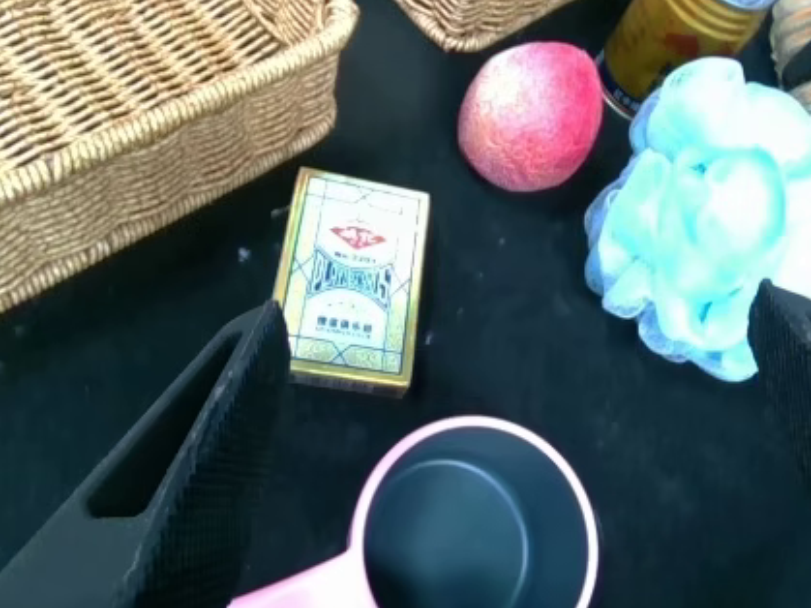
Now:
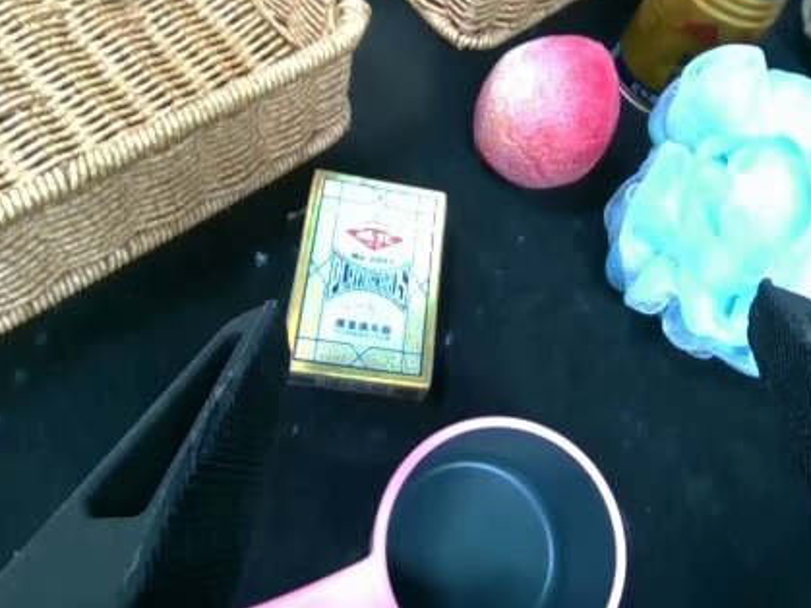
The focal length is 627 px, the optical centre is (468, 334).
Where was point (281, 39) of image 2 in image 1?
[268, 35]
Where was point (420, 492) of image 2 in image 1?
[398, 489]
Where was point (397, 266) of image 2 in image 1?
[380, 265]
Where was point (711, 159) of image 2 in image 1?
[689, 169]
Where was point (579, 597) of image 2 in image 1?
[551, 594]
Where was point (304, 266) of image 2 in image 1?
[287, 263]
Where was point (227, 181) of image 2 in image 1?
[211, 176]
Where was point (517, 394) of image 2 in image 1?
[495, 393]
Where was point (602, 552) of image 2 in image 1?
[575, 551]
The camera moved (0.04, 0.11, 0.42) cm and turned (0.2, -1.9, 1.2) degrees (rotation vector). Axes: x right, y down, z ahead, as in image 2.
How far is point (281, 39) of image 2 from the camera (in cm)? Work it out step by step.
Match in image 1: (268, 35)
Lens distortion: small
Corrected for the turn = (268, 35) rotated by (-0.2, 1.9, -1.2) degrees = (285, 45)
Parallax in y = 45 - 39 = 6 px, too small to triangulate
Estimated depth: about 30.8 cm
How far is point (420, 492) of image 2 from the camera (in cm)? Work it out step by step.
Match in image 1: (398, 489)
Lens distortion: small
Corrected for the turn = (398, 489) rotated by (-0.2, 1.9, -1.2) degrees = (422, 492)
Parallax in x = 422 - 420 = 2 px, too small to triangulate
Estimated depth: about 25.5 cm
